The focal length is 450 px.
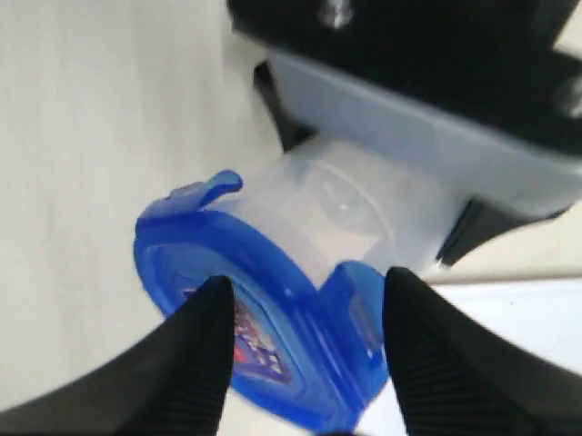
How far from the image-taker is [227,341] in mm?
103

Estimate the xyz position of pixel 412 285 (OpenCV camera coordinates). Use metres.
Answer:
(0.028, 0.020, 0.103)

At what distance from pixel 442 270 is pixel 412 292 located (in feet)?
0.701

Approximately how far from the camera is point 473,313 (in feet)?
1.017

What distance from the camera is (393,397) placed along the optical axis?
332mm

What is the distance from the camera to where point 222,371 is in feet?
0.323

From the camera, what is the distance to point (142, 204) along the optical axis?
258mm

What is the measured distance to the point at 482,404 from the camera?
5.9cm

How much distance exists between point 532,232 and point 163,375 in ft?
0.943

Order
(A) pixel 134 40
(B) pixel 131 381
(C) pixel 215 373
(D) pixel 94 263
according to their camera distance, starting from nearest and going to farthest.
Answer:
1. (B) pixel 131 381
2. (C) pixel 215 373
3. (A) pixel 134 40
4. (D) pixel 94 263

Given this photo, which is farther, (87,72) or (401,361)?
(87,72)

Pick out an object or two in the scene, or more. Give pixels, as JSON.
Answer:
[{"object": "clear container", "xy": [364, 209]}]

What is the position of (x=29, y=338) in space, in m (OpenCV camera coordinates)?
(-0.164, 0.087, 0.285)

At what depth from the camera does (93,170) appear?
24.9cm

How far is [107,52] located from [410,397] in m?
0.214

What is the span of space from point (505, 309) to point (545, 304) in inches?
1.10

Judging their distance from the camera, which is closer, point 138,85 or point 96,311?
point 138,85

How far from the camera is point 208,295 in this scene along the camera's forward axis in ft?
0.328
